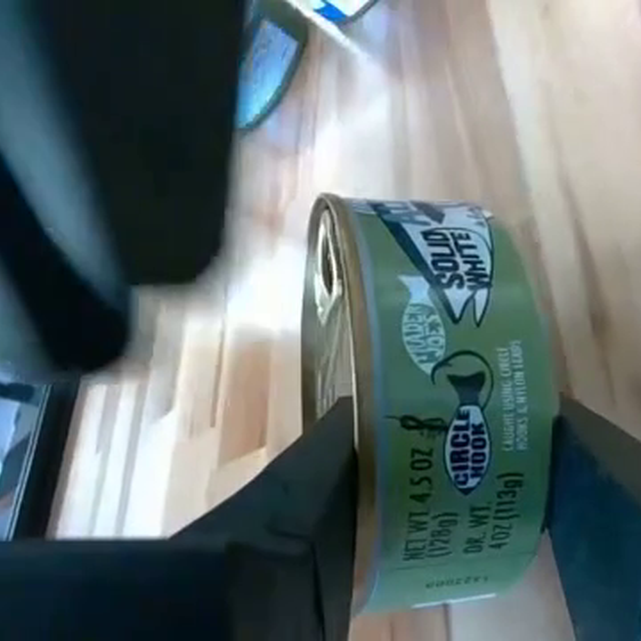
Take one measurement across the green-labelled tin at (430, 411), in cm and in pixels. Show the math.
True size ≈ 7.0 cm
Edges: (430, 203), (430, 606)
Size in pixels = 606 - 203 = 403 px
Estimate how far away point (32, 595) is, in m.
0.035
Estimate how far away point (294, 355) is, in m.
0.216
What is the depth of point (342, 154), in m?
0.236
